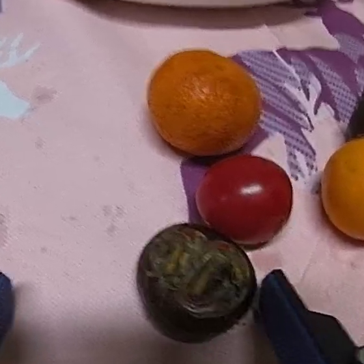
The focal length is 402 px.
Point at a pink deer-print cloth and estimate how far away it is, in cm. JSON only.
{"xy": [76, 111], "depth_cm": 17.3}
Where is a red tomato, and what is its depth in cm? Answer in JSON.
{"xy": [243, 197], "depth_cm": 12.0}
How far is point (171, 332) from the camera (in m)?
0.12
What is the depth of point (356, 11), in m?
0.24
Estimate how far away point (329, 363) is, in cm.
7.0
